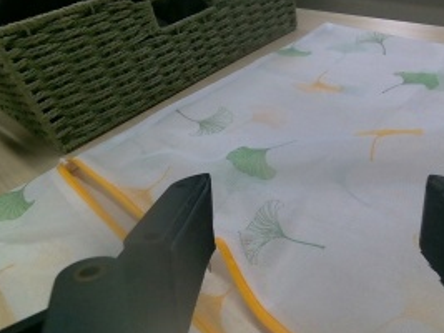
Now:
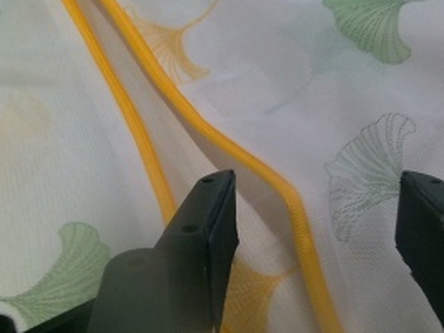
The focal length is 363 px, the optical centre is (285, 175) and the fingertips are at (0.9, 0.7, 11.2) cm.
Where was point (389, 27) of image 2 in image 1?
[262, 162]
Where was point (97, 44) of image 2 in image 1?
[98, 206]
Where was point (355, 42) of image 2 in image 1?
[246, 173]
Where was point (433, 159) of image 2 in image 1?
[295, 217]
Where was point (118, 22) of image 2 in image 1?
[110, 191]
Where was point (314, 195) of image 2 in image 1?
[234, 244]
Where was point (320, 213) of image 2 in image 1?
[238, 252]
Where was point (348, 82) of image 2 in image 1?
[245, 192]
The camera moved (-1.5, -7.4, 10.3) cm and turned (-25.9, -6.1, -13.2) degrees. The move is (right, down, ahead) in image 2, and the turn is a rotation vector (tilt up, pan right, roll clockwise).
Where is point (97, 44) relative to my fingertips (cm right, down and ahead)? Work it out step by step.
Same point in image 1: (98, 206)
Lens distortion: small
Corrected for the turn = (98, 206) rotated by (25.9, 6.1, 13.2) degrees = (148, -3)
Shift in x = 148 - 97 = 51 px
Pixels from centre = 148 - 285 = -137 px
Depth = (focal length * move right - pixels from centre * move ahead) / shift = (363 * (-1.5) - (-137) * 10.3) / 51 = (-544.5 - (-1411.1)) / 51 = 866.6 / 51 = 17.0 cm
Right of the camera = (x - centre x) * depth / focal length = (97 - 285) * 17.0 / 363 = -8.8 cm
Down from the camera = (y - centre y) * depth / focal length = (44 - 175) * 17.0 / 363 = -6.1 cm
From the fingertips = (right, down, depth) - fingertips = (-8.8, -6.1, 17.0) - (0.9, 0.7, 11.2) = (-9.7, -6.8, 5.8) cm
Would closing now pinch that exact spot? no
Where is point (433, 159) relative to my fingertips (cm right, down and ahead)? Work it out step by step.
Same point in image 1: (295, 217)
Lens distortion: small
Corrected for the turn = (295, 217) rotated by (25.9, 6.1, 13.2) degrees = (345, 55)
Shift in y = 55 - 159 = -104 px
Pixels from centre = 55 - 175 = -120 px
Depth = (focal length * move down - pixels from centre * move ahead) / shift = (363 * (-7.4) - (-120) * 10.3) / (-104) = (-2686.2 - (-1236)) / (-104) = -1450.2 / (-104) = 13.9 cm
Right of the camera = (x - centre x) * depth / focal length = (433 - 285) * 13.9 / 363 = 5.7 cm
Down from the camera = (y - centre y) * depth / focal length = (159 - 175) * 13.9 / 363 = -0.6 cm
From the fingertips = (right, down, depth) - fingertips = (5.7, -0.6, 13.9) - (0.9, 0.7, 11.2) = (4.8, -1.3, 2.7) cm
Would closing now pinch that exact spot? no
